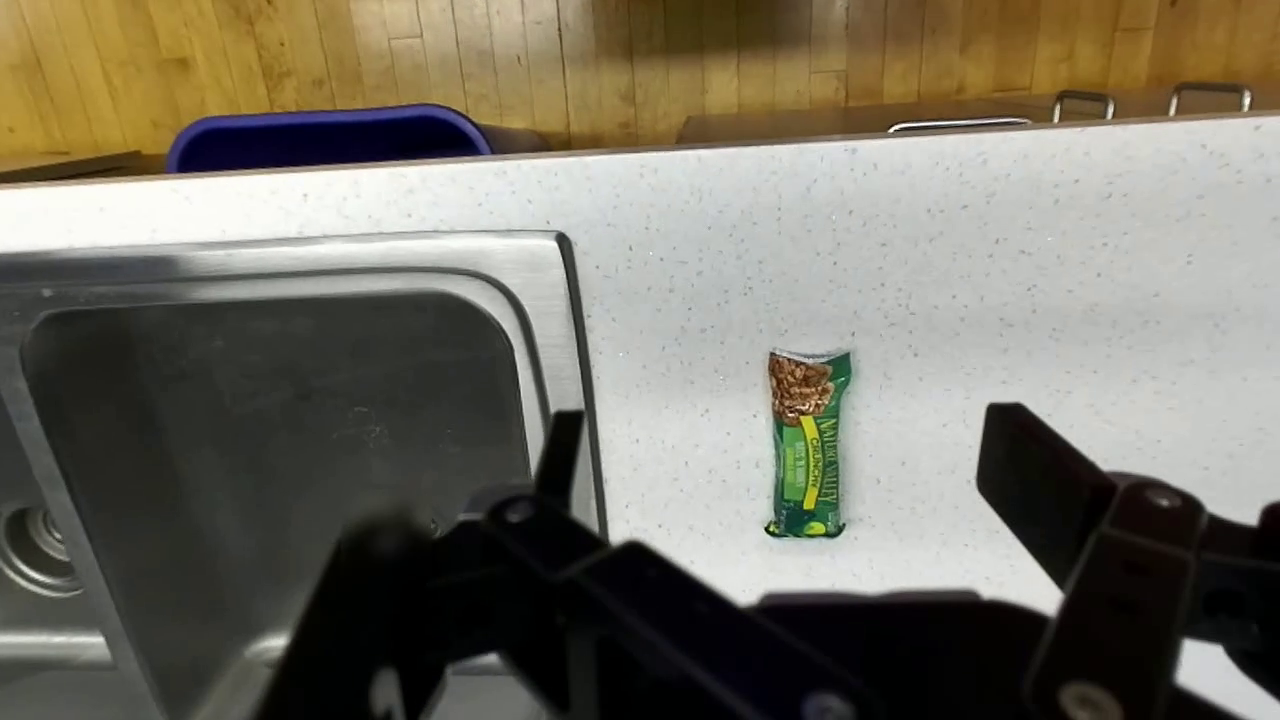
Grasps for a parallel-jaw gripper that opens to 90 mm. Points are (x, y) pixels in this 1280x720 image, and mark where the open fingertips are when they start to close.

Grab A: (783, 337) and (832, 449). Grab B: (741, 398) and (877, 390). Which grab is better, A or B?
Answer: B

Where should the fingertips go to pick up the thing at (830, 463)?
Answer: [[759, 444], [850, 443]]

